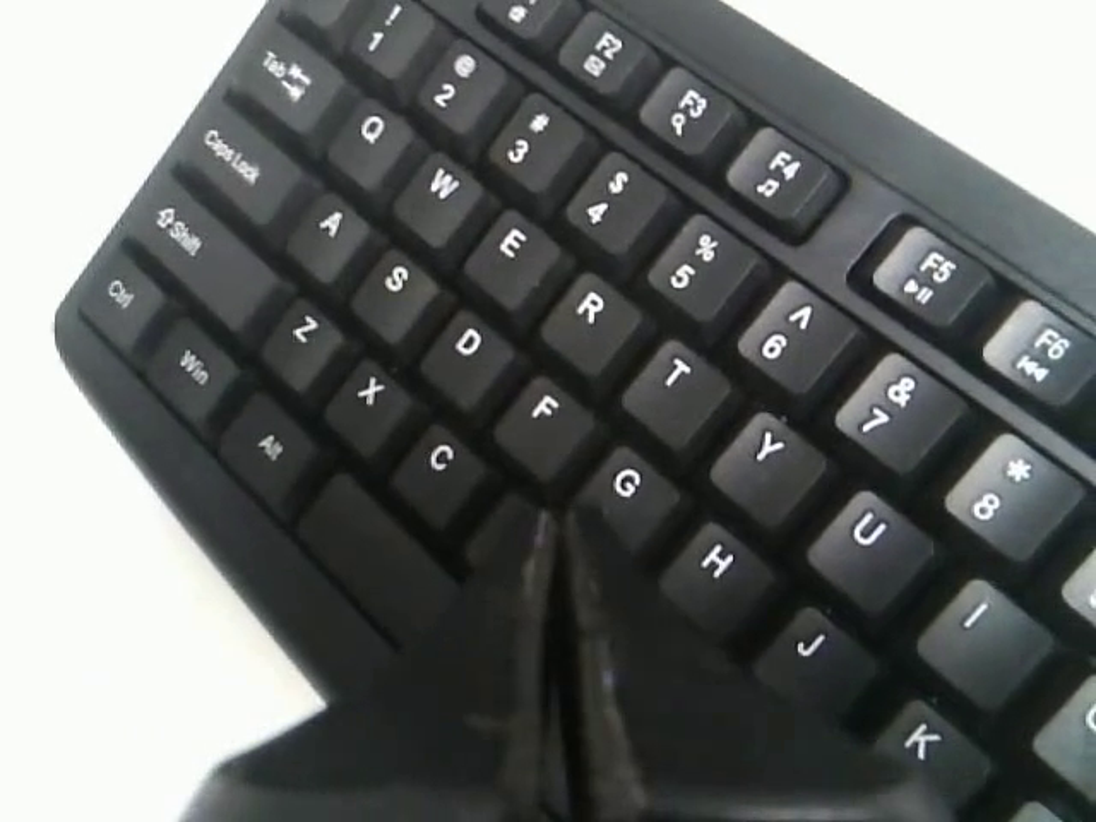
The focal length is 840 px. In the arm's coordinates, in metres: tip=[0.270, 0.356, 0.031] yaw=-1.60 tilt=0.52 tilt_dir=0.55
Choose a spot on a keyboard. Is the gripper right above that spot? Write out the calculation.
Keyboard: at (591, 310)
Going straight down, the gripper lands at: (596, 584)
Gap right in the image ~ -0.002 m
Gap up in the image ~ 0.048 m
Image right, in the arm's axes = (cos(yaw), sin(yaw)) = (cos(-1.60), sin(-1.60)) = (-0.029, -1.000)
Image up, in the arm's axes = (-sin(yaw), cos(yaw)) = (1.000, -0.029)
Move = gap right * image right + gap up * image up = -0.002 * (-0.029, -1.000) + 0.048 * (1.000, -0.029) = (0.048, 0.001) m
Target = tip + move = (0.270, 0.356) + (0.048, 0.001) = (0.318, 0.357) m
Distance to move = sqrt(0.048**2 + 0.001**2) = 0.048 m
Lined up (within 0.02 m)? 0.048 >= 0.02, so no
